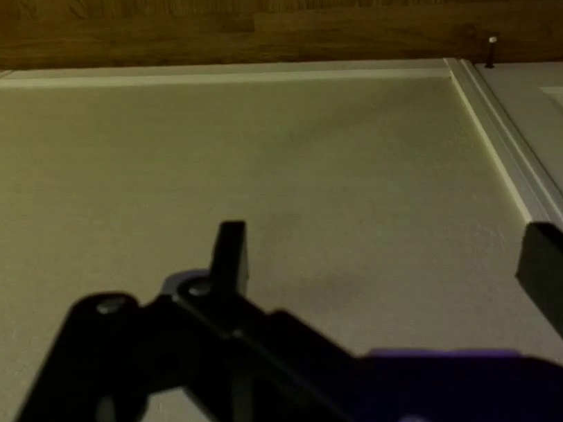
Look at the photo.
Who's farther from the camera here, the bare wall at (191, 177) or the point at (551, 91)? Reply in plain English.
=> Of the bare wall at (191, 177) and the point at (551, 91), the one with the larger depth is the point at (551, 91).
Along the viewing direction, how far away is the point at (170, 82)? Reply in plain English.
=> The distance between the lens and the point at (170, 82) is 135.5 centimetres.
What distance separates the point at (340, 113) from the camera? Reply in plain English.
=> From where the picture was taken, the point at (340, 113) is about 106.7 centimetres away.
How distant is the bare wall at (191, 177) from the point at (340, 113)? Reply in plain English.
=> As the crow flies, the point at (340, 113) to the bare wall at (191, 177) is 37.3 centimetres.
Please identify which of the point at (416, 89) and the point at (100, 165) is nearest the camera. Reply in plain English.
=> Checking the point at (416, 89) against the point at (100, 165), the one with less depth is the point at (100, 165).
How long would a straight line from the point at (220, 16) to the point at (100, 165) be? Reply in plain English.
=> The point at (220, 16) and the point at (100, 165) are 62.1 centimetres apart.
